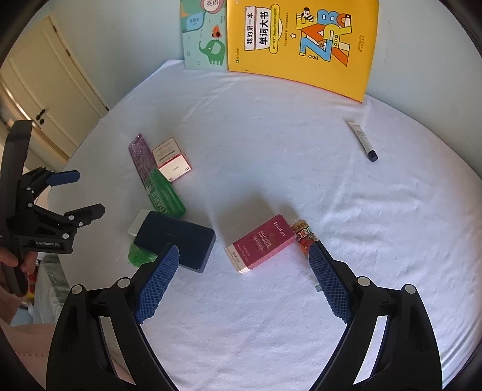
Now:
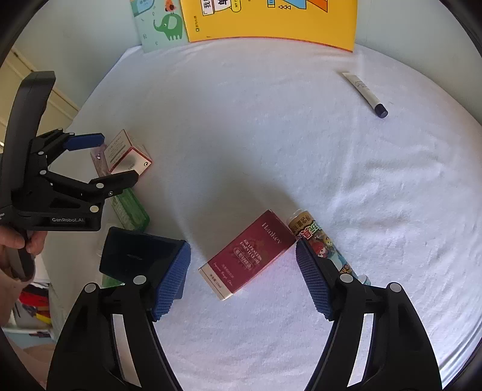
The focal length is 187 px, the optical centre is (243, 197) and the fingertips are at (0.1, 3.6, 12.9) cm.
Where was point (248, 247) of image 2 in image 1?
[263, 236]
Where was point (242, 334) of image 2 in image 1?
[244, 308]
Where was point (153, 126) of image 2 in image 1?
[194, 140]
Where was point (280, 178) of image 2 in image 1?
[289, 196]
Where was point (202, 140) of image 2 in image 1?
[235, 160]
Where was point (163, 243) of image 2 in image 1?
[197, 227]
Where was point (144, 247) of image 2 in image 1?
[179, 229]
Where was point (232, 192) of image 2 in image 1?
[253, 201]
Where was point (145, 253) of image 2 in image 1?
[180, 234]
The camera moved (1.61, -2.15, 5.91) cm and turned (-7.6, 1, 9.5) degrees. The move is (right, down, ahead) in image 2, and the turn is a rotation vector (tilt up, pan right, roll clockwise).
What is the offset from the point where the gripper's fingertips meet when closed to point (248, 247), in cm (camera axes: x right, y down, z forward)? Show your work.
Match in image 1: (263, 236)
Lens distortion: small
Without the rotation = (263, 236) rotated by (7.6, -1, -9.5) degrees = (263, 207)
Parallax in y = 207 - 247 = -40 px
Pixels from centre = 207 - 197 = 10 px
Depth = (focal length * move down - pixels from centre * move ahead) / parallax = (187 * (-2.15) - 10 * 5.91) / (-40) = (-402.05 - 59.1) / (-40) = -461.15 / (-40) = 11.5 cm
Right of the camera = (x - centre x) * depth / focal length = (248 - 243) * 11.5 / 187 = 0.3 cm
Down from the camera = (y - centre y) * depth / focal length = (247 - 197) * 11.5 / 187 = 3.1 cm
Offset = (right, down, depth) - fingertips = (0.3, 3.1, 11.5) - (0.1, 3.6, 12.9) = (0.2, -0.5, -1.4) cm
Between the fingers? yes
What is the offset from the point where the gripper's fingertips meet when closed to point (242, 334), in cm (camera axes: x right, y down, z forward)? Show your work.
Match in image 1: (244, 308)
Lens distortion: too large to triangulate
Depth ~ 12.1 cm
Right of the camera ~ -0.1 cm
Down from the camera ~ 11.1 cm
Offset = (right, down, depth) - fingertips = (-0.1, 11.1, 12.1) - (0.1, 3.6, 12.9) = (-0.2, 7.5, -0.8) cm
Between the fingers? no
